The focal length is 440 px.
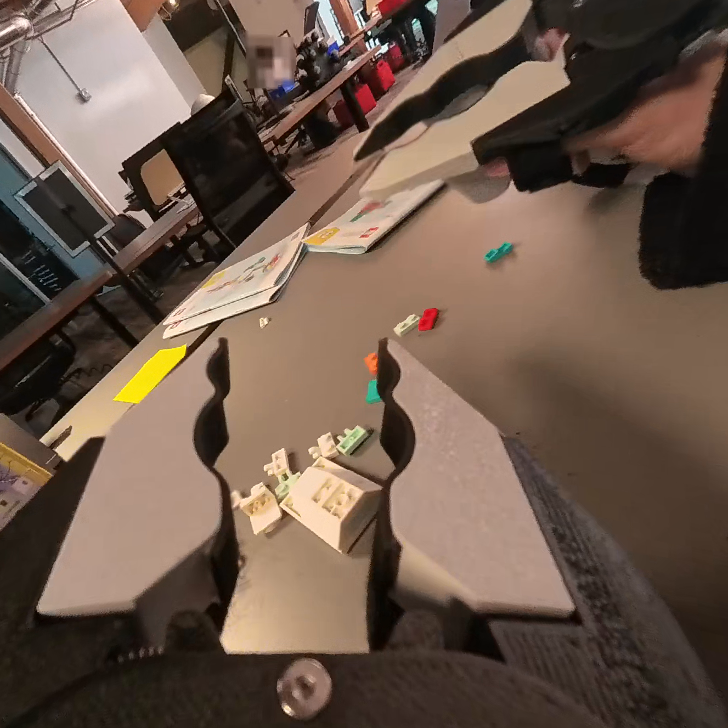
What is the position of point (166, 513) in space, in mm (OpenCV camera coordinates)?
(-34, 26, 71)

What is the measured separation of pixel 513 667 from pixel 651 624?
0.071 feet

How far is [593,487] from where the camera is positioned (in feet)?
0.520

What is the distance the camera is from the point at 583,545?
0.075 meters

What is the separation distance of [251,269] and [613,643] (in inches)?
20.11

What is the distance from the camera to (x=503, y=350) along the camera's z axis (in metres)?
0.228

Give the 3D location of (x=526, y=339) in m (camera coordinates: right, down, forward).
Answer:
(0.076, -0.011, 0.227)

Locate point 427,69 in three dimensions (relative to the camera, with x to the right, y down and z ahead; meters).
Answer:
(0.029, -0.148, 0.239)

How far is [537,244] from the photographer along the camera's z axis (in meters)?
0.283

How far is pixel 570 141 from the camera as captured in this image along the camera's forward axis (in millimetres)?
216

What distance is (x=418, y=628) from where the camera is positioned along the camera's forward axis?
5.9cm

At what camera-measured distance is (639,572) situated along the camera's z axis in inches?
5.00

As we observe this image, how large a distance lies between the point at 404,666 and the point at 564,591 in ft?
0.095

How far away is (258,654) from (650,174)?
1.046 feet

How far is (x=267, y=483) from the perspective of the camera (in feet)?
0.770

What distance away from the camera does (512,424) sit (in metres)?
0.193

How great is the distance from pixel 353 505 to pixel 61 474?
0.394ft

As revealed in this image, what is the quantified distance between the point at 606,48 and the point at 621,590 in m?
0.205
